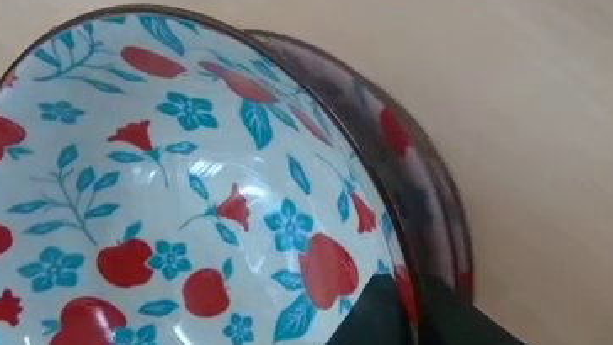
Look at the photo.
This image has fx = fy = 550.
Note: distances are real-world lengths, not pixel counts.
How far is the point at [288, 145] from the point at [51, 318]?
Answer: The distance separating the point at [288, 145] and the point at [51, 318] is roughly 3.3 in.
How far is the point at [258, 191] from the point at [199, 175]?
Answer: The distance separating the point at [258, 191] and the point at [199, 175] is roughly 0.7 in.
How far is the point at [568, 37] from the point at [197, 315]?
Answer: The distance separating the point at [568, 37] and the point at [197, 315] is roughly 5.8 in.
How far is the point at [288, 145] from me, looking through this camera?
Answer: The distance between the camera and the point at [288, 145] comes out to 5.8 in.
